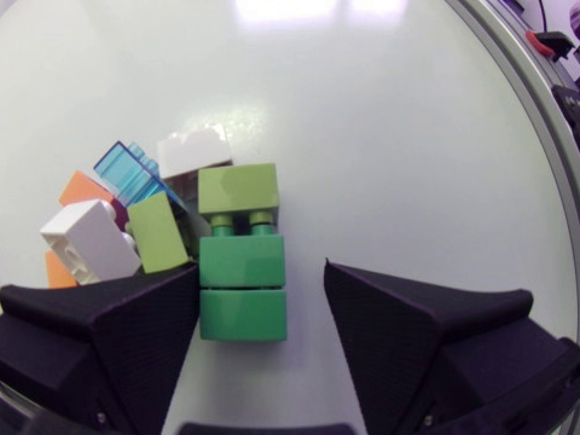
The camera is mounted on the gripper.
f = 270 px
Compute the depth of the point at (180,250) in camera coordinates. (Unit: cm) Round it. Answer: 10
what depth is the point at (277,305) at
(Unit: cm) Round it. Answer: 9
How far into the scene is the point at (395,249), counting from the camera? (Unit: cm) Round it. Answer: 13
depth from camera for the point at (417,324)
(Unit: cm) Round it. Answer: 5
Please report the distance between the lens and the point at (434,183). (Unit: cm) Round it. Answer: 14
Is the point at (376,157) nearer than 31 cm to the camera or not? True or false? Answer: True.
